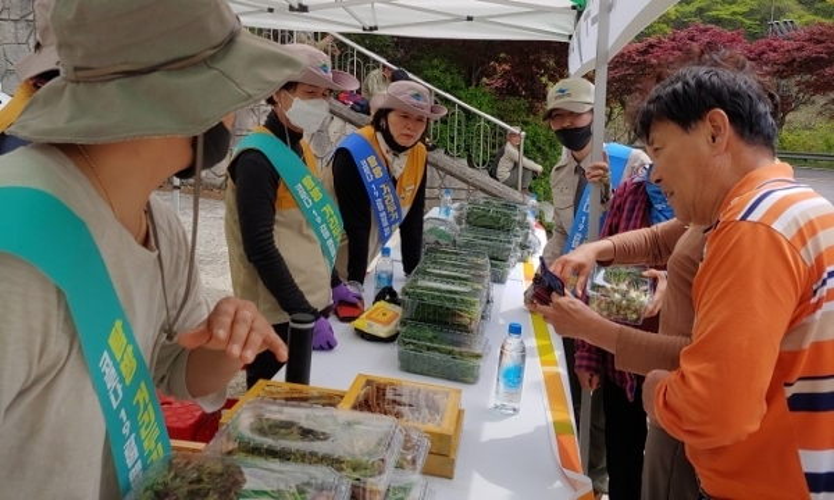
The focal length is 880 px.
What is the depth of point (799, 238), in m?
1.488
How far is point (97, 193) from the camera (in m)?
1.326
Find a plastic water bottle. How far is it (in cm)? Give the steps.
Position in the image: (510, 372)
Opposite edges: (506, 414), (514, 322)
Span in pixels = √((514 - 506)² + (414 - 322)²) = 92 px
True span ≈ 21.9 cm
Distance = focal length · true span / span in pixels = 880 · 21.9 / 92 = 209.5 cm
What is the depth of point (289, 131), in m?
2.508
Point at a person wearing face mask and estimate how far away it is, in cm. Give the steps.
Position in the image: (287, 211)
Opposite edges: (270, 378), (295, 45)
Span in pixels = √((295 - 270)² + (378 - 45)²) = 334 px
True span ≈ 94.2 cm
Distance = focal length · true span / span in pixels = 880 · 94.2 / 334 = 248.2 cm
